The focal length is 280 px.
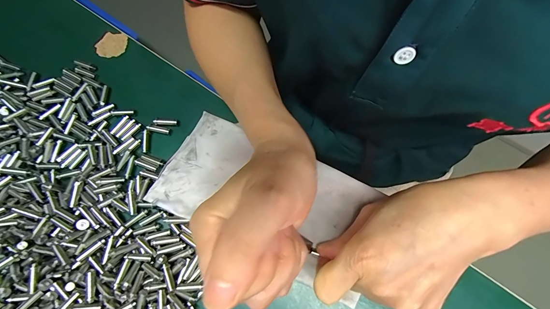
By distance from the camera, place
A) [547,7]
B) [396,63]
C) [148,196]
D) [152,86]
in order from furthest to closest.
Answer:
[152,86], [148,196], [396,63], [547,7]

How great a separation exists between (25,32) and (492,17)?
0.462 meters

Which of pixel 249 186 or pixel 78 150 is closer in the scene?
pixel 249 186

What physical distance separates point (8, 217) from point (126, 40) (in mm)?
184

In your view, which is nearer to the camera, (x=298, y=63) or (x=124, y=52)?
(x=298, y=63)

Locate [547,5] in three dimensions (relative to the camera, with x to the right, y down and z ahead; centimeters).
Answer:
(11.1, -6.1, 11.4)

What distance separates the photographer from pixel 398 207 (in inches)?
6.82

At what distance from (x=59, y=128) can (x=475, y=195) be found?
32.2 centimetres

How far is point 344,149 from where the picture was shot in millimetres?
369

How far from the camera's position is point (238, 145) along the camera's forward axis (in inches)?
9.54

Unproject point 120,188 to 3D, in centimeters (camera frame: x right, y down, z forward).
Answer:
(-12.8, 2.8, 23.2)

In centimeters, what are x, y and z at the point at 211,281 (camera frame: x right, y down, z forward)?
(-2.6, 5.2, 11.5)

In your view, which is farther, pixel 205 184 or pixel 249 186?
pixel 205 184

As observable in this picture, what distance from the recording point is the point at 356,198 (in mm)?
230

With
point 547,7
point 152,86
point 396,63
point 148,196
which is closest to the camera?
point 547,7

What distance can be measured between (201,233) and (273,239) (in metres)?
0.035

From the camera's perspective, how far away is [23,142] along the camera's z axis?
0.242 m

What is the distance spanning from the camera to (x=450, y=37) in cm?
13.3

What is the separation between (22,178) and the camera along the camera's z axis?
0.772ft

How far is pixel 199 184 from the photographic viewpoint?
23.5 centimetres

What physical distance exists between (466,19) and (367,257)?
0.129 m

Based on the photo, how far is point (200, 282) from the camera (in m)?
0.211

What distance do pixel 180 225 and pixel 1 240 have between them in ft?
0.410
